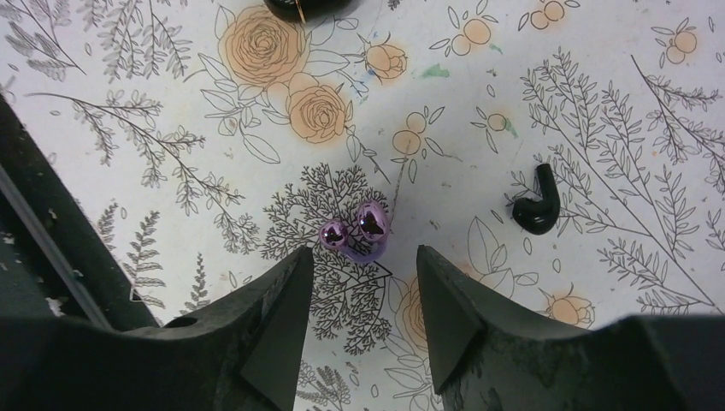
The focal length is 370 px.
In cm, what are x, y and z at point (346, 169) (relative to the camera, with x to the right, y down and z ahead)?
(-0.9, -1.8, 16.8)

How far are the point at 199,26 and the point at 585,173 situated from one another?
19.1cm

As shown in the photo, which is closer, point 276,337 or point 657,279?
point 276,337

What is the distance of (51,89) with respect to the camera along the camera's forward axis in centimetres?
17.3

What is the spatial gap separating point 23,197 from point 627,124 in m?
0.283

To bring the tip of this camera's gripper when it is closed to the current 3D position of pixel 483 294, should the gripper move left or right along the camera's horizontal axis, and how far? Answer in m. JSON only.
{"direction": "right", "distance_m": 0.031}

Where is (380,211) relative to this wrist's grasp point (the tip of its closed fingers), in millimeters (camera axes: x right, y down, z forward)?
(7, -17, 6)

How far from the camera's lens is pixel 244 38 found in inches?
6.76

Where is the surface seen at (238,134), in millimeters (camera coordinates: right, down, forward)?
(-58, -35, 170)

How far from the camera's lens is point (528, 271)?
0.539 ft

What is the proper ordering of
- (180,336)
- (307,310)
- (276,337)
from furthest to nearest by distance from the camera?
(307,310)
(276,337)
(180,336)

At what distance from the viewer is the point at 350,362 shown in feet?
0.539

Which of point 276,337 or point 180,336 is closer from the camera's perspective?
point 180,336

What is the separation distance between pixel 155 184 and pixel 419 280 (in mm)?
127

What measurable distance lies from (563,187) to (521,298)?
2.09 inches

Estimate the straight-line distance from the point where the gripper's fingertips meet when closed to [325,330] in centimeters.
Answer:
4.3

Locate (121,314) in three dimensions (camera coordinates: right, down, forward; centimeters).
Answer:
(-11.3, 4.9, 17.0)

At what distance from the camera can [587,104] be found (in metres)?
0.167

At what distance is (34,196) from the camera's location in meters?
0.174

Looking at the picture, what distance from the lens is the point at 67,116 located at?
0.564 ft

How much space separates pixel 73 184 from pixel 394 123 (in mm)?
152

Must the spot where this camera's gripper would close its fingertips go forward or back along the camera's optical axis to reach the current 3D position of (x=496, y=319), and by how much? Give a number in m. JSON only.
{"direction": "back", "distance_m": 0.074}

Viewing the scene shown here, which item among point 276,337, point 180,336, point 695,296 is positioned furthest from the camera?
point 695,296

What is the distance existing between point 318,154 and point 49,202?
0.130m

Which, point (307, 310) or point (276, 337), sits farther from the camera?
point (307, 310)

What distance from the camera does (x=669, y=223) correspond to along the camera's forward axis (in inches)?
6.45

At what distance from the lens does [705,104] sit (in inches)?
6.53
